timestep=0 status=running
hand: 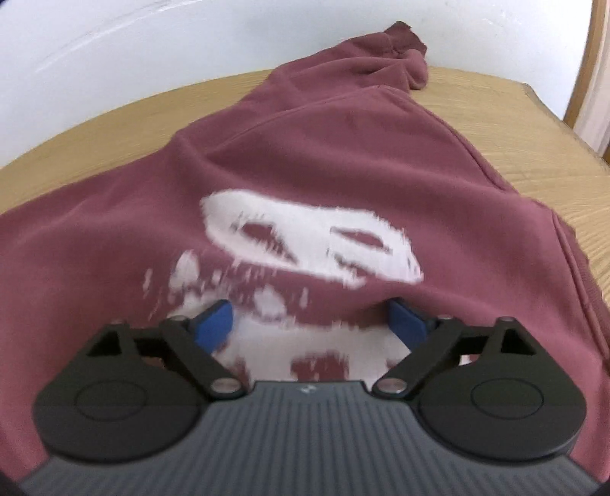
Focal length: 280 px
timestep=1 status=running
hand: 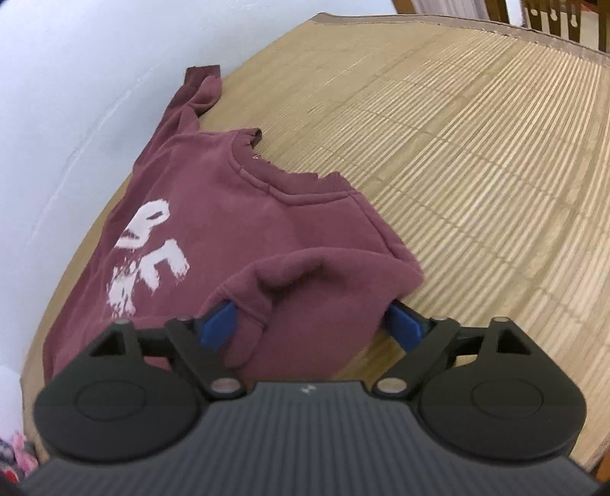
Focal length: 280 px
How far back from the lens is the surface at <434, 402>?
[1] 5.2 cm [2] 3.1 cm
1
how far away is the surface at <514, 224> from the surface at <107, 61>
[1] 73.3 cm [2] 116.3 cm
1
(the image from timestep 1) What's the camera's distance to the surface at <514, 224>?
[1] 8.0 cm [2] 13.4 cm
2
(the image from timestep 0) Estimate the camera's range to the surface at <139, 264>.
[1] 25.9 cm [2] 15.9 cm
2
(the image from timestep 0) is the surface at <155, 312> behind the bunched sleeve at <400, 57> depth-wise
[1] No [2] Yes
1
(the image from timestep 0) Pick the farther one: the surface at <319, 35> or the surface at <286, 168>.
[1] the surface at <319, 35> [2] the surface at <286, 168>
1
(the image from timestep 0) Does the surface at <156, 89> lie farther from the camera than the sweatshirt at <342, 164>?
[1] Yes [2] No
1
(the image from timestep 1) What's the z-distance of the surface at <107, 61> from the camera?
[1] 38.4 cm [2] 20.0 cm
1
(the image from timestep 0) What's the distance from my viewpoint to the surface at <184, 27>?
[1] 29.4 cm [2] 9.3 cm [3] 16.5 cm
1
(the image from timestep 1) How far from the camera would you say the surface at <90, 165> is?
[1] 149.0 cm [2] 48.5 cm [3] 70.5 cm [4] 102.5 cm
2
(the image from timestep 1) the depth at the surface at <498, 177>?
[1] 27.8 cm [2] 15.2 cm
2
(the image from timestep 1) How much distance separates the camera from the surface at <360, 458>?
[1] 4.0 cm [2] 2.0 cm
1
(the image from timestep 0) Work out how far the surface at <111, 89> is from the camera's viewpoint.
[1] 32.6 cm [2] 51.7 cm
1
